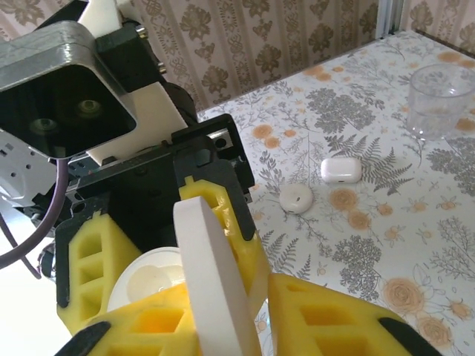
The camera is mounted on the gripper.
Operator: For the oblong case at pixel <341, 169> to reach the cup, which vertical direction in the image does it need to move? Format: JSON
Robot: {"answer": "up"}
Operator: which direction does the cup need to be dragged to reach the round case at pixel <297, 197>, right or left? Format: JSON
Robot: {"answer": "left"}
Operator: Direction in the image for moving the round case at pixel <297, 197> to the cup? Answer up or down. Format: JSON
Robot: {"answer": "up"}
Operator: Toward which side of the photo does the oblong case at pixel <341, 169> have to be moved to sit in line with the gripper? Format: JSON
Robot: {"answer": "left"}
